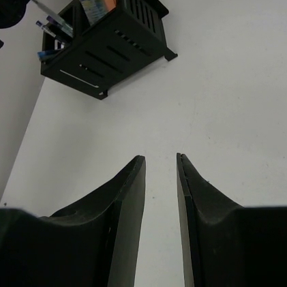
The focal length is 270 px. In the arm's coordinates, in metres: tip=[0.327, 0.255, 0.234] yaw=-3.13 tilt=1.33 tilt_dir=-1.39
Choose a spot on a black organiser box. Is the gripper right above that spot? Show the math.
Black organiser box: pixel (104, 42)
Spot straight below the gripper: (271, 200)
Error right in the picture ≈ -0.170 m
Error up in the picture ≈ 0.226 m
Picture right, in the arm's axes = (cos(yaw), sin(yaw)) = (cos(-3.13), sin(-3.13)) = (-1.000, -0.012)
Picture up, in the arm's axes = (-sin(yaw), cos(yaw)) = (0.012, -1.000)
Move = error right · picture right + error up · picture up = -0.170 · (-1.000, -0.012) + 0.226 · (0.012, -1.000) = (0.173, -0.224) m
New position = tip + move = (0.327, 0.255) + (0.173, -0.224) = (0.500, 0.031) m
Length of the move = √(0.173² + (-0.224)²) = 0.283 m
Lined up (within 0.02 m)? 0.283 ≥ 0.02, so no
